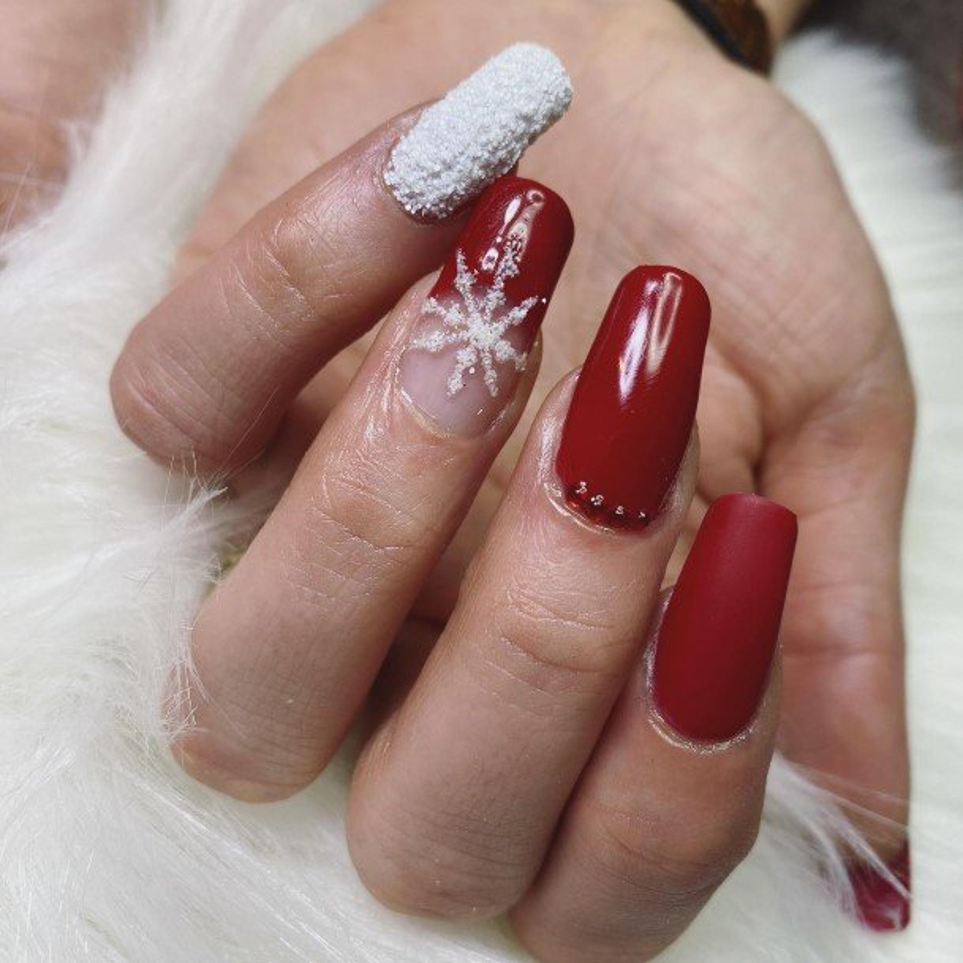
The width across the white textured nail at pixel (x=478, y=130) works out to 0.9cm.
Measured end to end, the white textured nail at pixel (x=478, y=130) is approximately 2.0cm.
